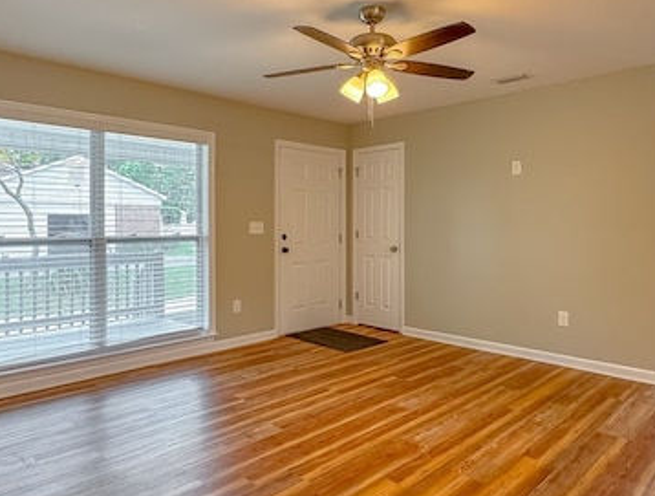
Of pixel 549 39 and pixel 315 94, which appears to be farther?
pixel 315 94

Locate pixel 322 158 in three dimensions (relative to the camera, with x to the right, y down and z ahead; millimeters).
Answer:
(-66, -1017, 5728)

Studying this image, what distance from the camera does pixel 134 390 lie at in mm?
3658

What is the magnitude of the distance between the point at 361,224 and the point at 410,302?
1100mm

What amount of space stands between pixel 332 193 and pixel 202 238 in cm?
179

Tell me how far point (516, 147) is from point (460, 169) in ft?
1.95

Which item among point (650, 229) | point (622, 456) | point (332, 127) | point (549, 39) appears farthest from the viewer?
point (332, 127)

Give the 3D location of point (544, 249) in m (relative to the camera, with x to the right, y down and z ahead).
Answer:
(1.87, 0.01, 4.51)

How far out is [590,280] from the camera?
4255 mm

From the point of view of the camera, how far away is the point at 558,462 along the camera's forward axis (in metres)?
2.66

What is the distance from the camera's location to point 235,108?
4.83 metres

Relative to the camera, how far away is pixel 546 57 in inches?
143

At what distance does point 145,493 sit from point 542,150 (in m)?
3.95

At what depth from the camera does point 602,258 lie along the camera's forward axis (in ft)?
13.7

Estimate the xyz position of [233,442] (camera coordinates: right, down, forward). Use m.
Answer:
(-0.52, 1.05, 2.84)

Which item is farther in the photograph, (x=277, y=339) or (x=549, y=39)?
(x=277, y=339)

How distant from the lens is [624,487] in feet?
7.95

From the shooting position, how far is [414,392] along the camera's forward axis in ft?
12.1

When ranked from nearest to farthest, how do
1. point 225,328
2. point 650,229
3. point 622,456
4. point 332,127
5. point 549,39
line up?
point 622,456
point 549,39
point 650,229
point 225,328
point 332,127

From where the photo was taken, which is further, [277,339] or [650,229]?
[277,339]

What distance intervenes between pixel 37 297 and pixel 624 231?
4449 millimetres

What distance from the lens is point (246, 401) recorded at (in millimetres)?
3451

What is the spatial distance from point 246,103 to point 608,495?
4100mm
